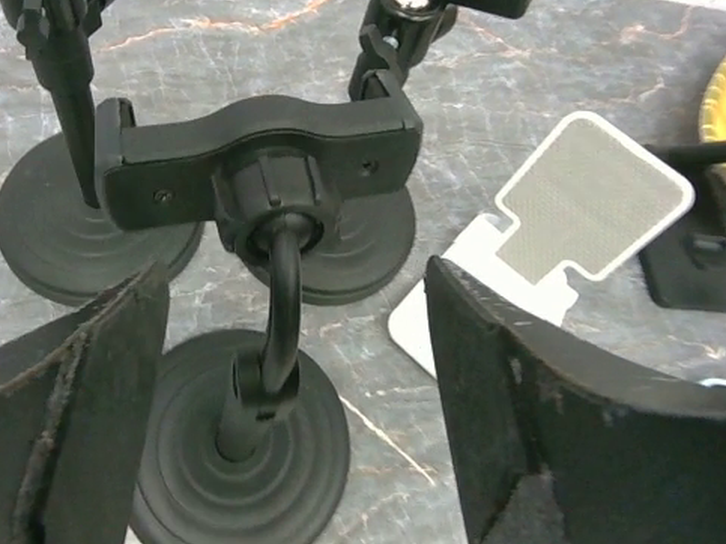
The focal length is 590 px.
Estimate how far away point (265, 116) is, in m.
0.13
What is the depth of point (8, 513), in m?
0.07
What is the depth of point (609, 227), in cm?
27.9
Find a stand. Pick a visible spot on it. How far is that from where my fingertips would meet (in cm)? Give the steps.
Where the fingertips would meet: at (298, 275), depth ≈ 14.9 cm
Stand: at (705, 259), depth ≈ 33.6 cm
Ahead = object depth - fingertip depth = 33.6 - 14.9 = 18.7 cm
Right of the fingertips ≈ 23.2 cm
Down from the fingertips ≈ 1.4 cm
Straight-line distance = sqrt(ahead^2 + right^2 + down^2) = sqrt(18.7^2 + 23.2^2 + 1.4^2) = 29.8 cm
